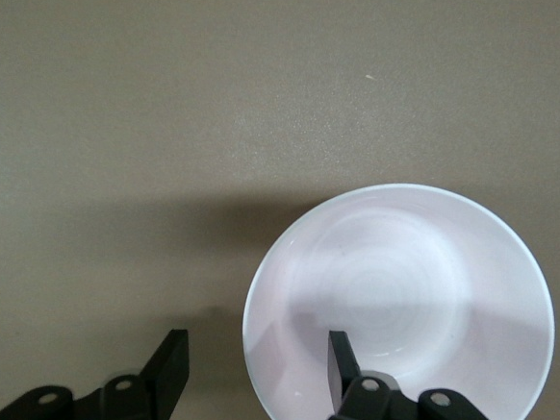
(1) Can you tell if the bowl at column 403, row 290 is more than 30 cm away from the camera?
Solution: no
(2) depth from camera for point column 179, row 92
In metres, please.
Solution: It's about 0.185 m away.
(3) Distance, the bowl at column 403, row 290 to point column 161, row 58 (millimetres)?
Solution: Estimated: 167 mm.
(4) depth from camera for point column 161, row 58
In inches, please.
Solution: Roughly 7.2 in from the viewpoint.
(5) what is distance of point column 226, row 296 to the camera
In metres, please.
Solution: Depth: 0.193 m.
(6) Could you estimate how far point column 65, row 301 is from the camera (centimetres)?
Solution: Its depth is about 19.7 cm.
